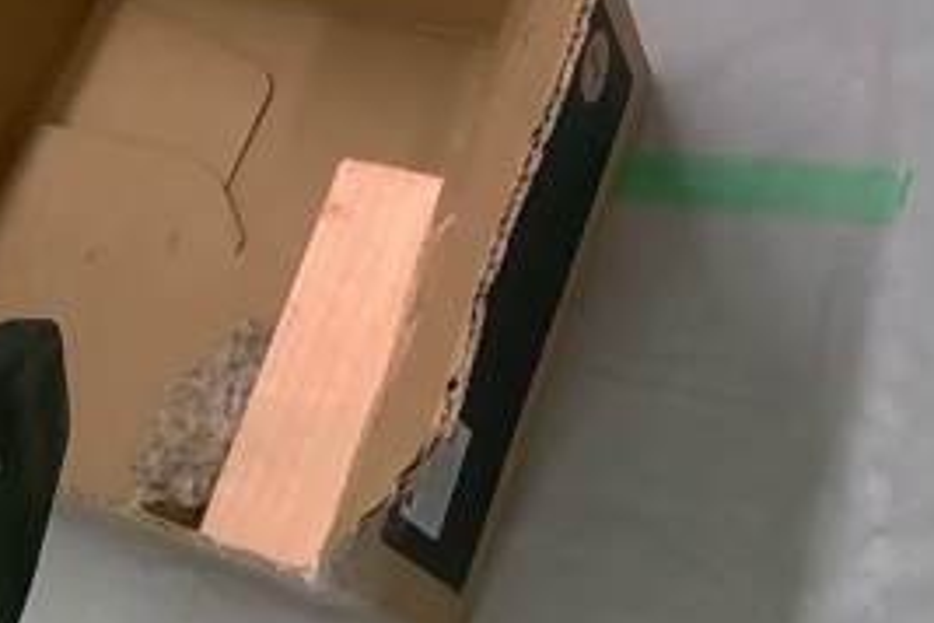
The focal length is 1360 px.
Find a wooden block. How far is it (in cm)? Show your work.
Position in the image: (327, 358)
Endpoints: (256, 556), (391, 169)
Size in pixels = sqrt((391 - 256)^2 + (556 - 169)^2) = 410 px
Physical size ≈ 11.9 cm
Depth = focal length * physical size / size in pixels = 1360 * 11.9 / 410 = 39.5 cm
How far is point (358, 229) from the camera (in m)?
0.411
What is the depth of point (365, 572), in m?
0.325
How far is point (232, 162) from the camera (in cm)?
48.9
